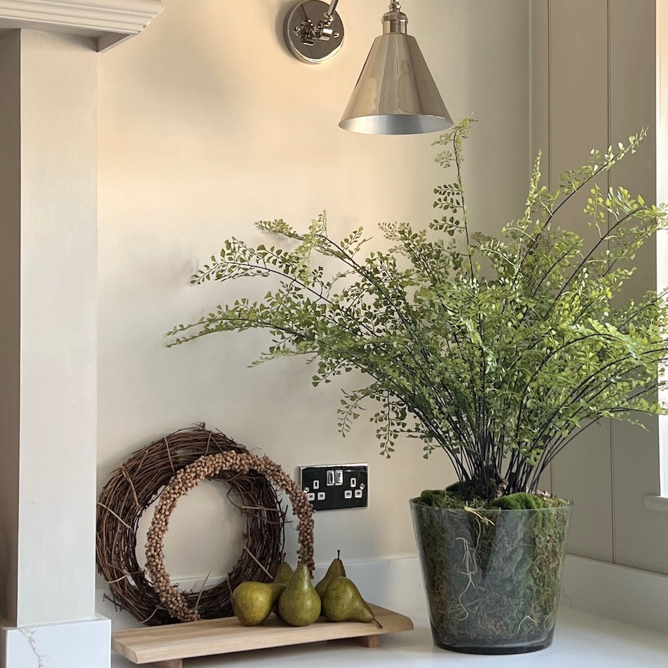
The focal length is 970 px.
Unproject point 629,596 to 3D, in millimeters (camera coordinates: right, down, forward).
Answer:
(520, 463, 1709)

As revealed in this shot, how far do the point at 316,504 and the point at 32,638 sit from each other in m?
0.65

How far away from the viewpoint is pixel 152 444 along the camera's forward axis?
1.62m

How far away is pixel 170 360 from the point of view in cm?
165

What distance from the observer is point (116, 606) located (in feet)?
5.14

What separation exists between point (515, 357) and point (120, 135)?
75 cm

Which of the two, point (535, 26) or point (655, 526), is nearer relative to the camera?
point (655, 526)

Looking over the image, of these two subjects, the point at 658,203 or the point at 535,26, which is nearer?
the point at 658,203

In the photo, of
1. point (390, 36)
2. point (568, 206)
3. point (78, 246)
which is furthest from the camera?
point (568, 206)

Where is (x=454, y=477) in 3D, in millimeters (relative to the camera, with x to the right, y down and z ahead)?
(238, 284, 1916)

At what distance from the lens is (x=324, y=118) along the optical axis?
180 centimetres

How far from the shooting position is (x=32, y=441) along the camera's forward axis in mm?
1235

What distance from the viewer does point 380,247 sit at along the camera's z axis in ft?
6.07

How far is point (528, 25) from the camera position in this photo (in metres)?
2.00

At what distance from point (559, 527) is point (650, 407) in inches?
8.9

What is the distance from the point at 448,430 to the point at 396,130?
0.52 metres

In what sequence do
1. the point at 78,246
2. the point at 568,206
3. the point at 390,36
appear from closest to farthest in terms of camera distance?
the point at 78,246, the point at 390,36, the point at 568,206

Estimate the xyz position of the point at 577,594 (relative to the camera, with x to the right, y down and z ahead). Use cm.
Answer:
(46, 49, 182)

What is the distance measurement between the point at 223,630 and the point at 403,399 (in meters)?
0.45

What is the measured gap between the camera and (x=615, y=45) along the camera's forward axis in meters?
1.79

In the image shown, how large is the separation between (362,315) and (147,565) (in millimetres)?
627

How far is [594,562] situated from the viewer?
1.79 metres

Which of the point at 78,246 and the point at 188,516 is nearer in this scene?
the point at 78,246
